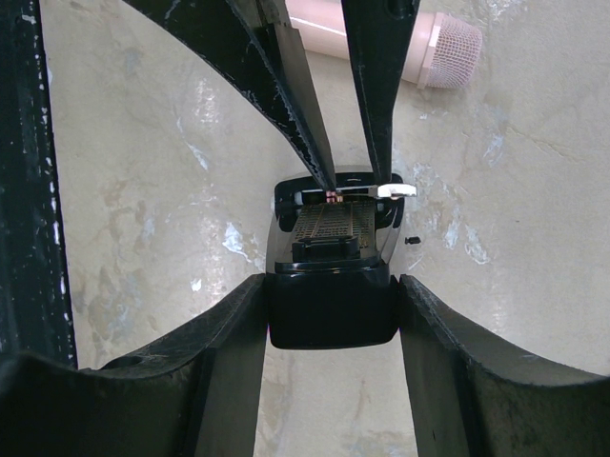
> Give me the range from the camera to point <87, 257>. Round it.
Close to 35 cm.
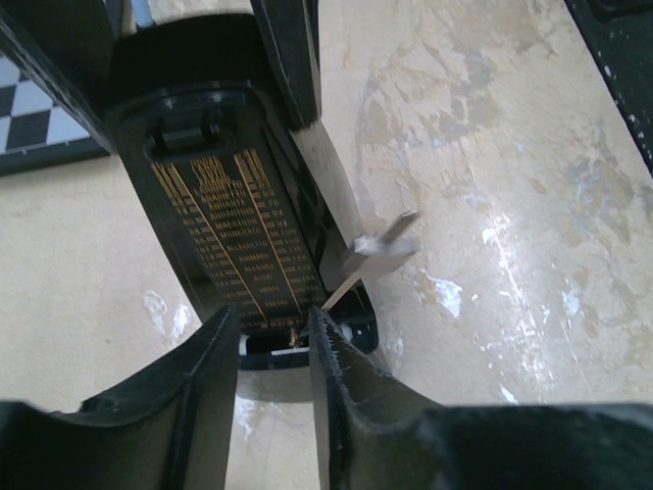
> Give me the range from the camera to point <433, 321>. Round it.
Close to 26 cm.
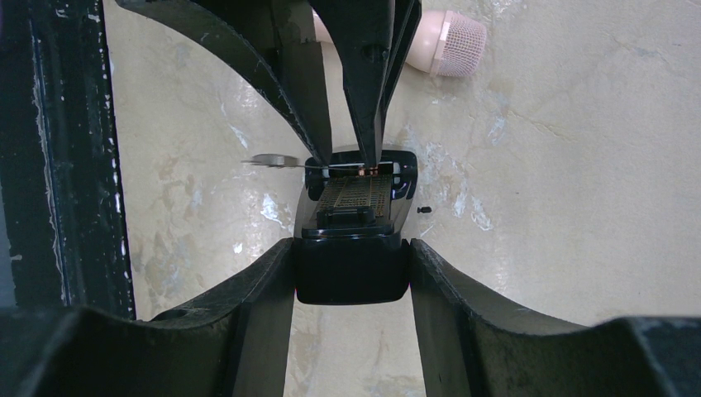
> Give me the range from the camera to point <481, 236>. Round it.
Close to 32 cm.
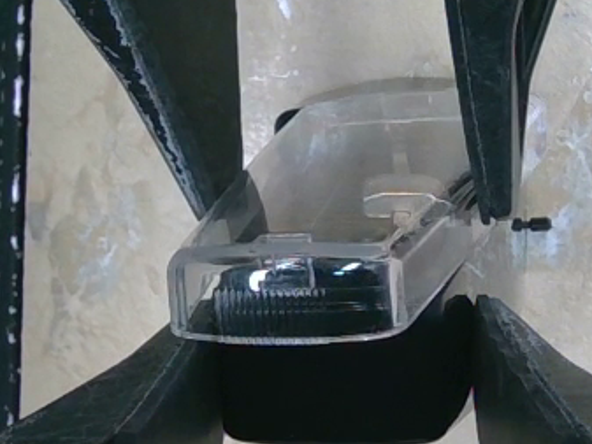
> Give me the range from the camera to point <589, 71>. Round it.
Close to 29 cm.
